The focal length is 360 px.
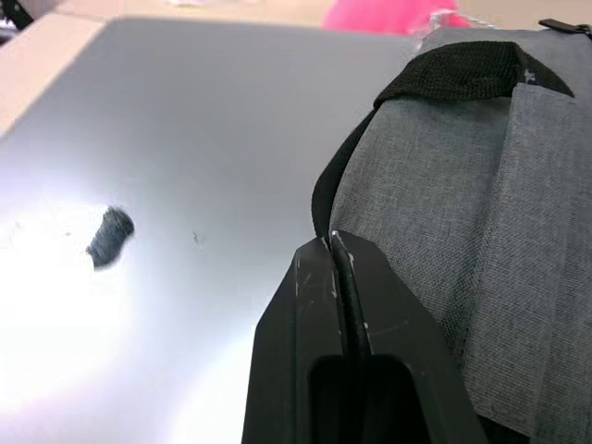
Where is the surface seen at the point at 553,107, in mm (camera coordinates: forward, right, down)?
(117, 85, -36)

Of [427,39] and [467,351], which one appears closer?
[467,351]

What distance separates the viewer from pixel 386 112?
129mm

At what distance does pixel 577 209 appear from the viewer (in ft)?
0.316

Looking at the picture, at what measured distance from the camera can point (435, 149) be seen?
4.71 inches

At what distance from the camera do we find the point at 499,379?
75 mm

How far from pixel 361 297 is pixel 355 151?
0.063 meters

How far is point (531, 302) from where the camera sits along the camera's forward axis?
81 millimetres

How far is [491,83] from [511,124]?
0.022 m

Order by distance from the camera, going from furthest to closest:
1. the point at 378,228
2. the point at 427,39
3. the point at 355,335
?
the point at 427,39, the point at 378,228, the point at 355,335

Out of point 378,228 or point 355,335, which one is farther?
point 378,228

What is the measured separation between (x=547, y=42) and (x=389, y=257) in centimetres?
14.1

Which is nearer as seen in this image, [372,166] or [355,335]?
[355,335]

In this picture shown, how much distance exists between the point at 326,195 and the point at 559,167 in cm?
6.8

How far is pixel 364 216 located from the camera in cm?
10.6

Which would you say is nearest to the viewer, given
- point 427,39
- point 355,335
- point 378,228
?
point 355,335

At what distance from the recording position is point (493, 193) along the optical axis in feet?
0.337

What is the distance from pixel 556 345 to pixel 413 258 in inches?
1.44

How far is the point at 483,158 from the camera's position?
114 millimetres

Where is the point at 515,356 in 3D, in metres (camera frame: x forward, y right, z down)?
(0.077, 0.047, 0.029)

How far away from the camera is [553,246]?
0.090 metres

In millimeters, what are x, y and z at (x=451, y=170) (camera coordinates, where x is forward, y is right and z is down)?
(114, 49, -15)
